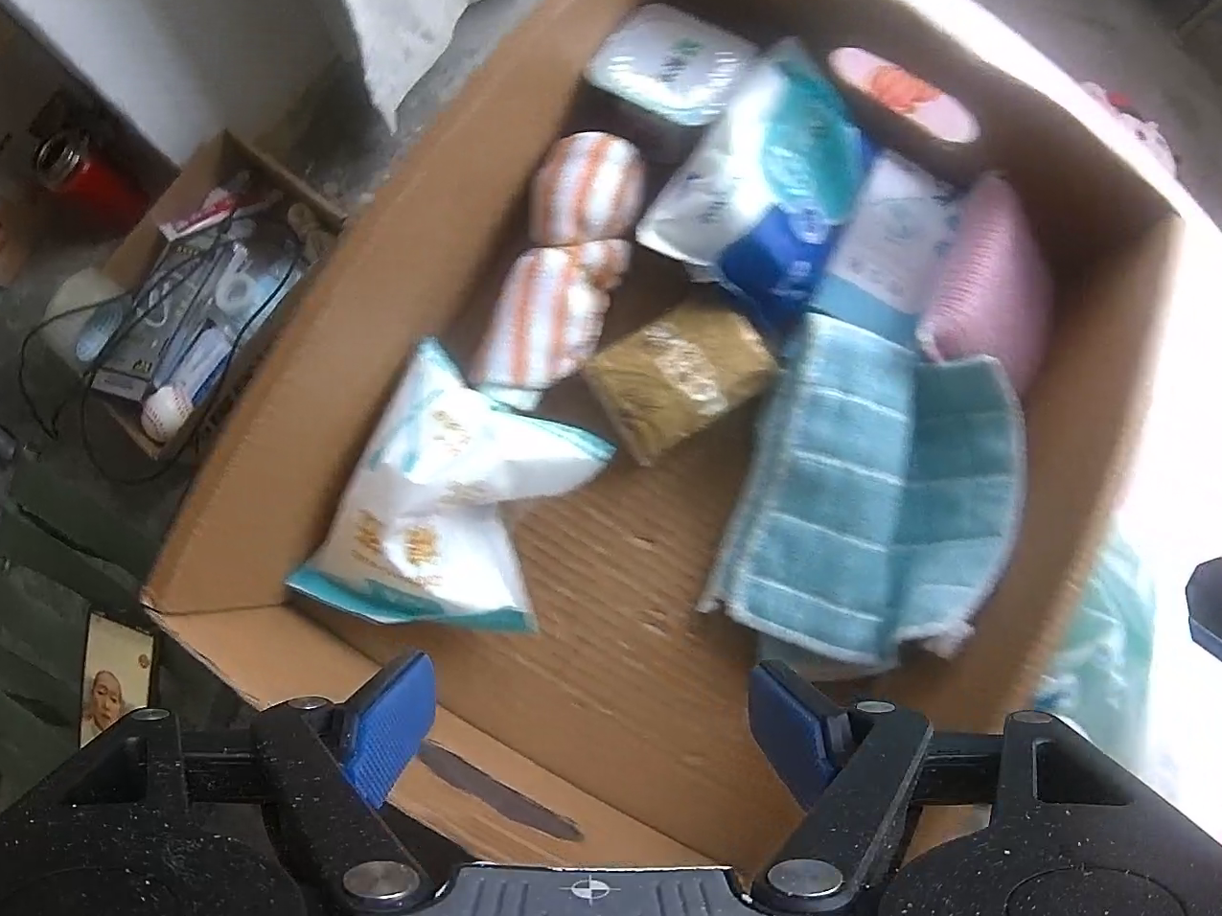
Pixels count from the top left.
Which direction, right or left, would a camera pan that heads toward the white snack-like bag @ (416, 545)?
=> Left
In a y-up frame laid over the photo, is the y component of the offset vector from the blue-and-white pack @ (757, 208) toward the brown packet @ (666, 381) positive or negative?
=> Negative
Would the blue-and-white pack have a smaller row number than the brown packet @ (666, 381) in an image array where row 0 is the top?
=> Yes
